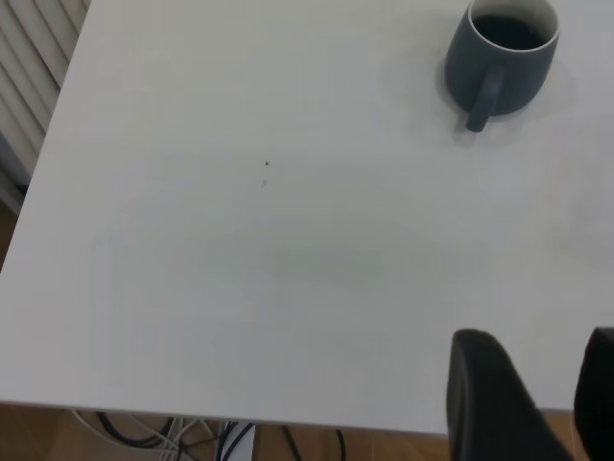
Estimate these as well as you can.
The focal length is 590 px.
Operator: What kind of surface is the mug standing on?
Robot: A white tabletop
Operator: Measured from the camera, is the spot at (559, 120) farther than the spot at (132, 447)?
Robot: No.
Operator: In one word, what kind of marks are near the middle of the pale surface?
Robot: Specks
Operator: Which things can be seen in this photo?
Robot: A dark mug, a white table, some cables, a wooden-coloured floor and black gripper fingers are in view.
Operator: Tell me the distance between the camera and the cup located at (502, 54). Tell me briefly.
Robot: Approximately 0.501 m.
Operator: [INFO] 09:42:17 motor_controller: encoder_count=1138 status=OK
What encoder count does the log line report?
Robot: The log line reports an encoder count of 1138.
